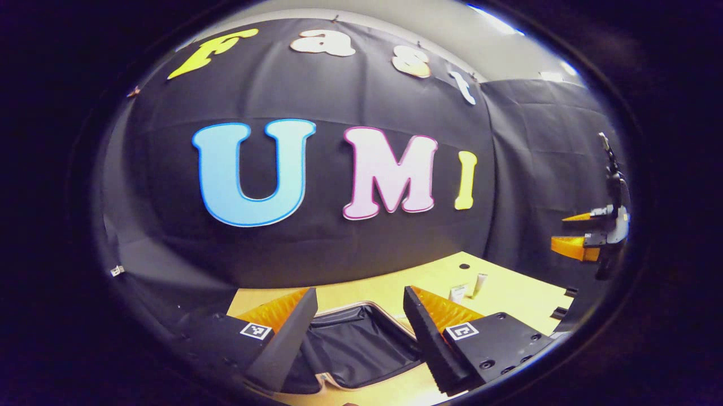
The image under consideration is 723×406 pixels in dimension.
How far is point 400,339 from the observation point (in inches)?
11.97

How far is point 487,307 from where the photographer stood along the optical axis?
386 mm

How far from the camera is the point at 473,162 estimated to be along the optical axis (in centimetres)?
72.5

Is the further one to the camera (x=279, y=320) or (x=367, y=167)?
(x=367, y=167)

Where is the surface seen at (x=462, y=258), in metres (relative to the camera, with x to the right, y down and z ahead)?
(0.503, 0.292, 0.761)

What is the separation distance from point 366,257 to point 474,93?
46.28 inches

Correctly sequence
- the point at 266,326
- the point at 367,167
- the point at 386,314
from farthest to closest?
the point at 367,167 > the point at 386,314 > the point at 266,326

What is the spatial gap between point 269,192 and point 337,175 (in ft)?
0.638

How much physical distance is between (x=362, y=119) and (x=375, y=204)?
1.000ft

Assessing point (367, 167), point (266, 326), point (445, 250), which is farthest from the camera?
point (445, 250)

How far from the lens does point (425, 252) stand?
0.705 meters

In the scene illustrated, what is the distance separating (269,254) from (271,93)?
544 millimetres

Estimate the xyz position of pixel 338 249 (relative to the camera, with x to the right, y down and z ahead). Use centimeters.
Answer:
(-7.3, 15.6, 55.8)

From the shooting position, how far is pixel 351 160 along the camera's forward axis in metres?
0.501

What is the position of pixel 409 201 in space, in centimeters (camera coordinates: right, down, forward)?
(16.9, -2.2, 60.6)

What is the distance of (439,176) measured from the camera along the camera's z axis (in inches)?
25.95

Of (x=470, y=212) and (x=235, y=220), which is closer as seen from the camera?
(x=235, y=220)

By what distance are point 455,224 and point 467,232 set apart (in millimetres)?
131

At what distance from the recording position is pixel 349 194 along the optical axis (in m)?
0.521

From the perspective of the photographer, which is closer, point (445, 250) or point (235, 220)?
point (235, 220)

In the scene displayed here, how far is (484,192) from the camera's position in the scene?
795 millimetres

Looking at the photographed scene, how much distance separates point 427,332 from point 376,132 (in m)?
0.559

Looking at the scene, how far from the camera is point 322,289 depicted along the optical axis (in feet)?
1.907
